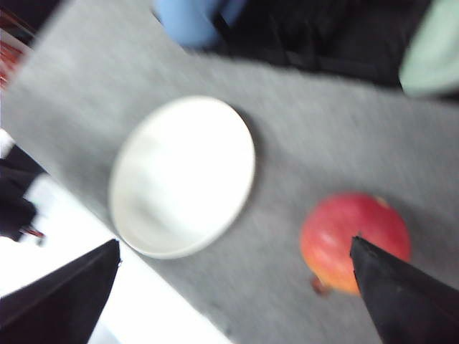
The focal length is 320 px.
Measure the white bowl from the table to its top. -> It's 0.9 inches tall.
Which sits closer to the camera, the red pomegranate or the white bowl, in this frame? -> That would be the red pomegranate.
